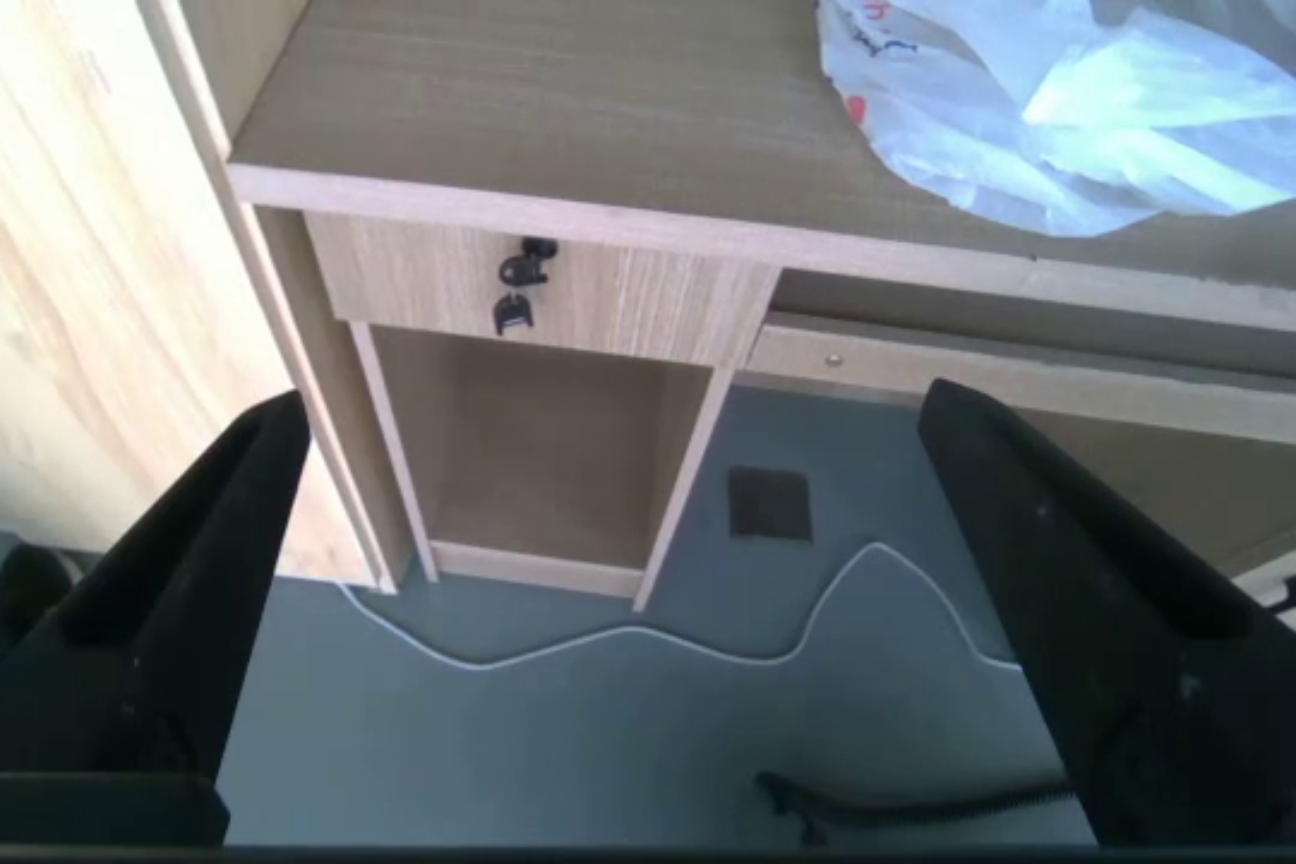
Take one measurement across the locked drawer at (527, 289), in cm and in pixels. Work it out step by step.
Actual size ≈ 28.0 cm
Edge pixels: (319, 265), (762, 317)
Size in pixels = √((762 - 319)² + (317 - 265)²) = 446 px
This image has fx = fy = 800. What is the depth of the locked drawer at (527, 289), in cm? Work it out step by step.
Distance = focal length · actual size / size in pixels = 800 · 28.0 / 446 = 50.2 cm
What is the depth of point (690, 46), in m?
0.49
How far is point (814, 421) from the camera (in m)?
1.17
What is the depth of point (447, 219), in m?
0.43
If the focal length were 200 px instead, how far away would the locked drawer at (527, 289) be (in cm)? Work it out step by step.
Distance = focal length · actual size / size in pixels = 200 · 28.0 / 446 = 12.6 cm
